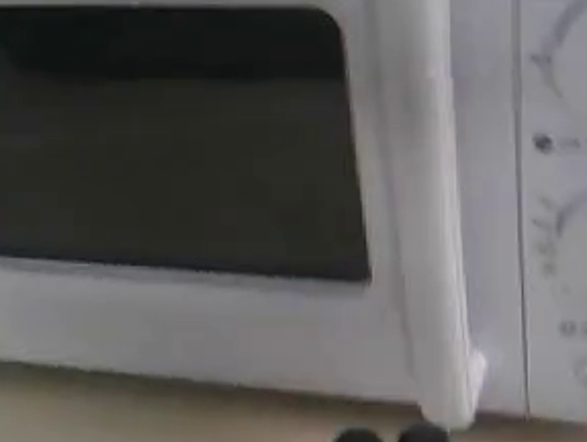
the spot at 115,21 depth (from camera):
38.9 centimetres
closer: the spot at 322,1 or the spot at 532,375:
the spot at 322,1
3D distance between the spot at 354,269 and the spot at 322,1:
11.4 centimetres
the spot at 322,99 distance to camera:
36.9 centimetres
